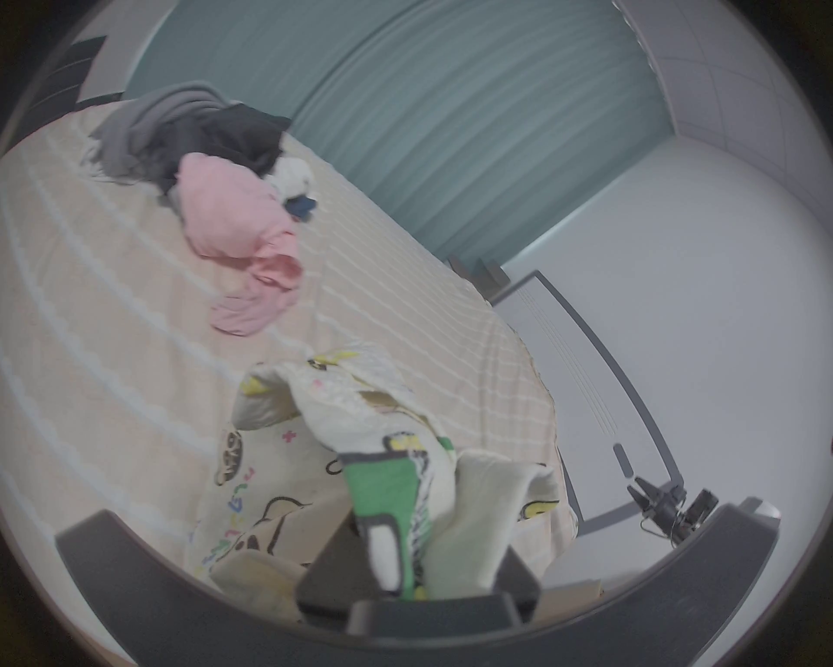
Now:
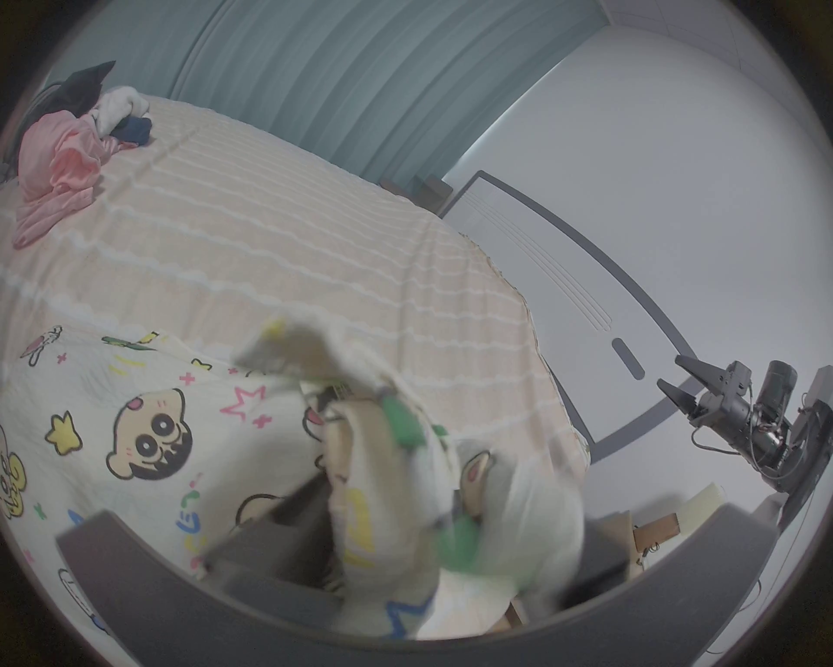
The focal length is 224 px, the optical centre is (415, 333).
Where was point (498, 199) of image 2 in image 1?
[548, 302]
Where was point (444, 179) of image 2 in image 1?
[503, 267]
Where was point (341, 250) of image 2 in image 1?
[449, 363]
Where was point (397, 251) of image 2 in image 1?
[474, 356]
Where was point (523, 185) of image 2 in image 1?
[571, 294]
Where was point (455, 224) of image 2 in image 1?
[507, 317]
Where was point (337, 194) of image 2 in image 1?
[433, 292]
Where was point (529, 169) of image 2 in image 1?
[579, 281]
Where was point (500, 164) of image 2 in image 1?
[555, 268]
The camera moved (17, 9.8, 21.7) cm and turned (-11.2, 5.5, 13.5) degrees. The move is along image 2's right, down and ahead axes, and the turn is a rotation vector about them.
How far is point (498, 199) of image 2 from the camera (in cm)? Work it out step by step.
Same point in image 1: (548, 302)
Lens distortion: too large to triangulate
Depth by eye: about 104.2 cm
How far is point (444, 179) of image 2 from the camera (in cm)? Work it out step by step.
Same point in image 1: (503, 267)
Lens distortion: too large to triangulate
Depth by eye: about 141.8 cm
